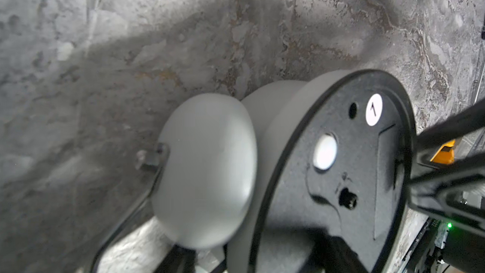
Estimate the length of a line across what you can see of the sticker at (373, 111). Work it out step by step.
Actual size ~ 1.2 cm
Opposite edges: (370, 125), (377, 94)
Size in pixels = sqrt((377 - 370)**2 + (125 - 94)**2) = 32 px
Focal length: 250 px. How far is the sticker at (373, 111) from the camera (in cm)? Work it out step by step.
Distance from the camera = focal length * actual size / size in pixels = 250 * 1.2 / 32 = 9.4 cm
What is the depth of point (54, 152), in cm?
8.0
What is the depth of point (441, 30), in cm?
26.9
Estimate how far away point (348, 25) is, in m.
0.165
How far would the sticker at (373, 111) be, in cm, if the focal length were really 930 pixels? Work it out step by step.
Distance from the camera = focal length * actual size / size in pixels = 930 * 1.2 / 32 = 34.9 cm
